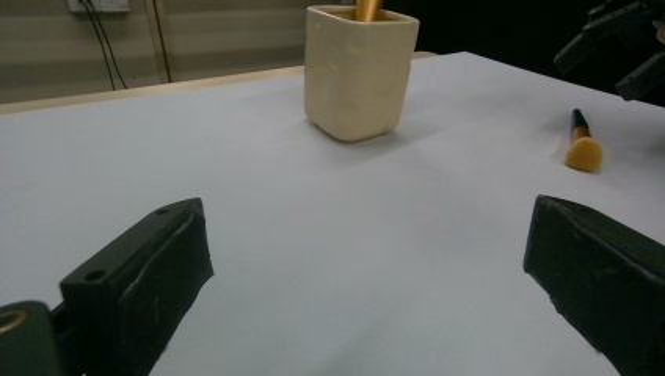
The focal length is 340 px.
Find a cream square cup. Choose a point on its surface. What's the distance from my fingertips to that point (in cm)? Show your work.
Where the fingertips would meet: pixel (362, 210), depth ≈ 11.4 cm
Cream square cup: pixel (358, 52), depth ≈ 27.3 cm
Forward = object depth - fingertip depth = 27.3 - 11.4 = 15.9 cm
Right of the fingertips ≈ 1.1 cm
Down from the fingertips ≈ -11.7 cm
Straight-line distance = √(forward² + right² + down²) = √(15.9² + 1.1² + (-11.7)²) = 19.8 cm
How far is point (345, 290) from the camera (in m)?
0.189
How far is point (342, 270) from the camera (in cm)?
20.0
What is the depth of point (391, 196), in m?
0.264
